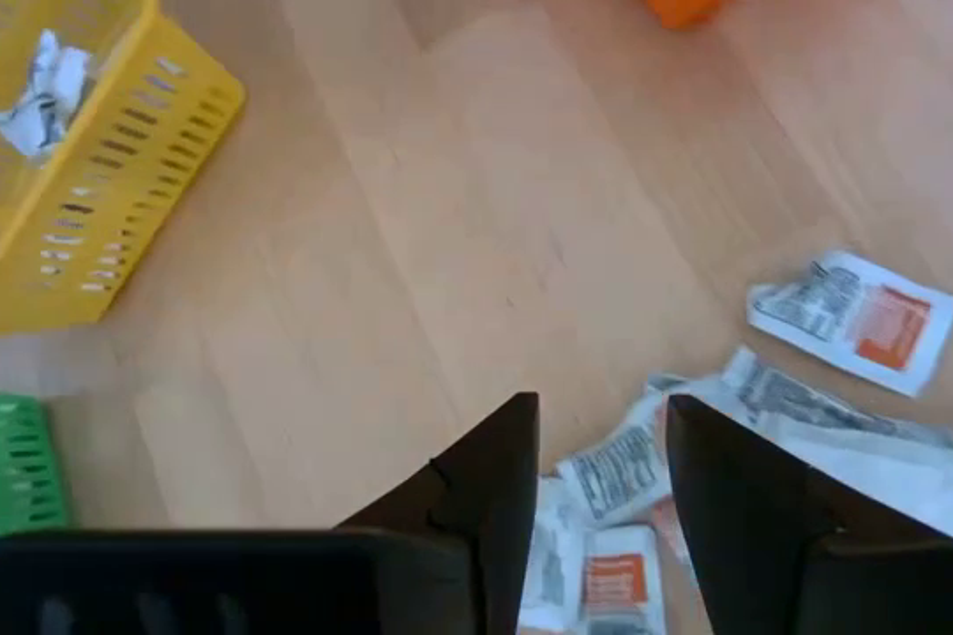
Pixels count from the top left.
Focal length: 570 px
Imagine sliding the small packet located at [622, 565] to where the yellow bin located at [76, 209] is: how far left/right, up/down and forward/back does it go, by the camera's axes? Left by 19.6 cm / up by 11.8 cm / forward by 2.8 cm.
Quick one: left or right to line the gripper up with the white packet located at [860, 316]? Right.
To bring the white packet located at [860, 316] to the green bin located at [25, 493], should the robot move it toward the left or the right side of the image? Left.
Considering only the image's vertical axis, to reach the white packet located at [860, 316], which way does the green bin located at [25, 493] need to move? Up.
